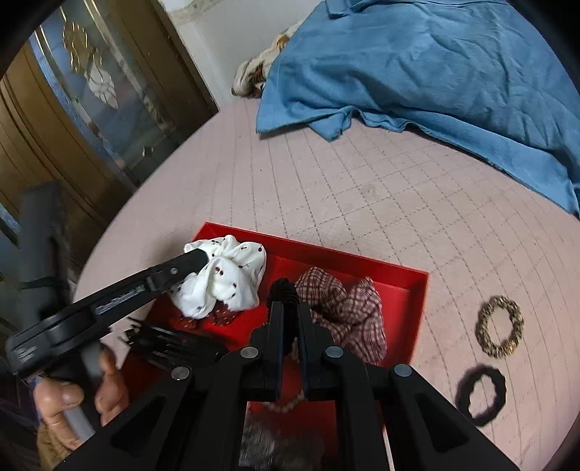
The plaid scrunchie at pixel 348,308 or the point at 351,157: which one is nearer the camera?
the plaid scrunchie at pixel 348,308
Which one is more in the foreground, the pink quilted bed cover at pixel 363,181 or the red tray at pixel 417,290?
the red tray
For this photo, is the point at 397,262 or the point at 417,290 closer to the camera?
the point at 417,290
